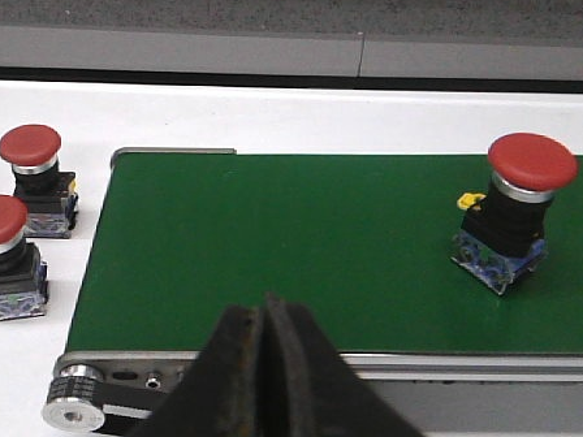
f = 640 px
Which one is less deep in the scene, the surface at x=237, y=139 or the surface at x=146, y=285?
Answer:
surface at x=146, y=285
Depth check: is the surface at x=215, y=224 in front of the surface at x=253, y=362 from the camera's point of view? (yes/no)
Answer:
No
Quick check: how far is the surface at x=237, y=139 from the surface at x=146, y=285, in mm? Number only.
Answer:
227
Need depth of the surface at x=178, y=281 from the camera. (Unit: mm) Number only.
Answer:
329
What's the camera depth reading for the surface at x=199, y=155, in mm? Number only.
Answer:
404
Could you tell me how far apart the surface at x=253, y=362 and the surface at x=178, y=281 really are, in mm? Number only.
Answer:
241
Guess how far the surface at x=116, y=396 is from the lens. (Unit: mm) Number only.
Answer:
283
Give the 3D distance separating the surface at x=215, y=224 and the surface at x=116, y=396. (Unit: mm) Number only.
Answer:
114
